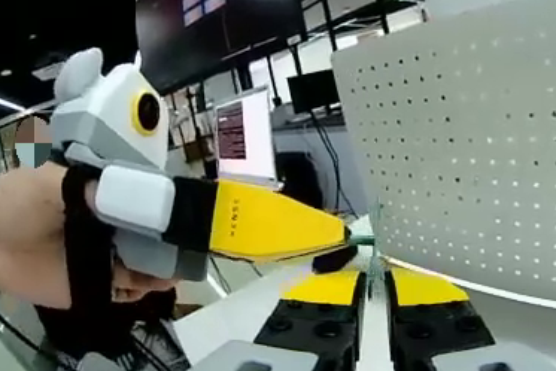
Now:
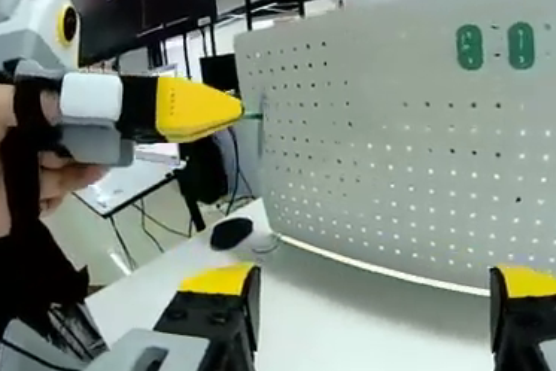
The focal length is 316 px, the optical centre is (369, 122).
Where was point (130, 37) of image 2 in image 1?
[214, 62]
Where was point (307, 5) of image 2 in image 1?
[390, 17]
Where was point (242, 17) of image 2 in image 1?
[324, 34]
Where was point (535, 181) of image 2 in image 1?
out of view
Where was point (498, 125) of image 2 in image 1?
out of view
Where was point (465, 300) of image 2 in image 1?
out of view
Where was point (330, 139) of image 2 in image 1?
[431, 155]
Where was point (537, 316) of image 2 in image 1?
on the gripper
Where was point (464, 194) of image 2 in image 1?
out of view
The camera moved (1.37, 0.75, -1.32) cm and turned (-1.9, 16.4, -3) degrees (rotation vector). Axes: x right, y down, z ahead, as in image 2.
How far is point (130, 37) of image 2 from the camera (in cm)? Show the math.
In image 1: (214, 62)
Lens distortion: too large to triangulate
Depth by eye ≈ 56.6 cm
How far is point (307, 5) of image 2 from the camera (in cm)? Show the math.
In image 1: (390, 17)
Lens distortion: too large to triangulate
Depth by eye ≈ 394.7 cm
